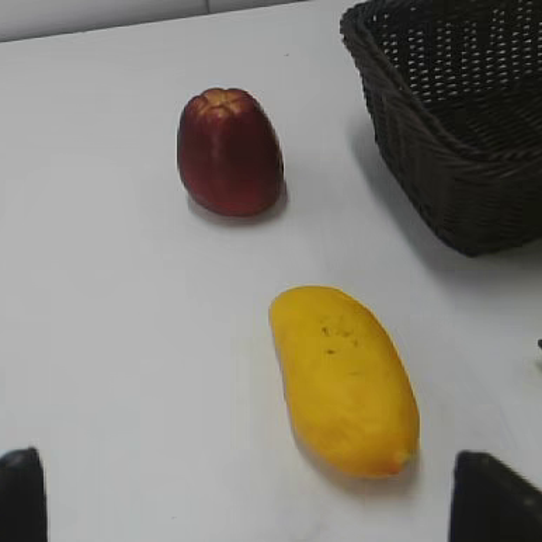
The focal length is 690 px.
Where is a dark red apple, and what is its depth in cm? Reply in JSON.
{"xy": [228, 148], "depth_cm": 44.5}
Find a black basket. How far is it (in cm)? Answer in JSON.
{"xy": [525, 115], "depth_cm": 53.6}
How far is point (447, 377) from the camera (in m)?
0.395
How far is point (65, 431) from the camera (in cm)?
38.3
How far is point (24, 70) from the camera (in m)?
0.626
